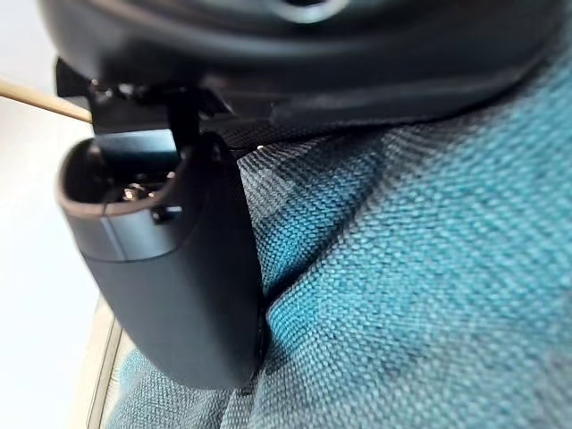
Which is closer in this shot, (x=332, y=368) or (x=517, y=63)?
(x=517, y=63)

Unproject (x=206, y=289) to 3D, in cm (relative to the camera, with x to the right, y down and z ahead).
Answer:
(-2.0, 1.6, 6.2)

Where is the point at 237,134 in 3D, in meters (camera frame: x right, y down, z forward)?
(-0.016, -0.024, 0.077)

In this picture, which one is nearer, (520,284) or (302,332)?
(520,284)

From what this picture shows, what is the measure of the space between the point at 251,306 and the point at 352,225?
0.04m

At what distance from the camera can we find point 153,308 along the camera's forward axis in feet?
0.20

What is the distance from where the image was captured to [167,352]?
69 mm

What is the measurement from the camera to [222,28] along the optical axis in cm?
4.2

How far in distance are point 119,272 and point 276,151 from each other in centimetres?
5.3

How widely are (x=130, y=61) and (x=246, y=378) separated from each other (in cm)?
8.2

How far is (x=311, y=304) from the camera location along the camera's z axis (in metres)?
0.07

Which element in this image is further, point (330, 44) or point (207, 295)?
point (207, 295)

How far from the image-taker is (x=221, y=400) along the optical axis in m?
0.10

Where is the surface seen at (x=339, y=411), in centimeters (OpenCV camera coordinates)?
(1.1, 4.4, 6.2)

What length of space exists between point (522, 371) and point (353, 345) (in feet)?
0.10

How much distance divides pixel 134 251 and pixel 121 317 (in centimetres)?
2.2

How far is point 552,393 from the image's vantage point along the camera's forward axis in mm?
39

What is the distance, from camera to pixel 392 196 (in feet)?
0.20

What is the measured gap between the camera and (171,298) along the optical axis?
6.0cm

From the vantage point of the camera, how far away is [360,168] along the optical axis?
69 mm

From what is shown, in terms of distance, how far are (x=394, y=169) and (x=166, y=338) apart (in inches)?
2.69
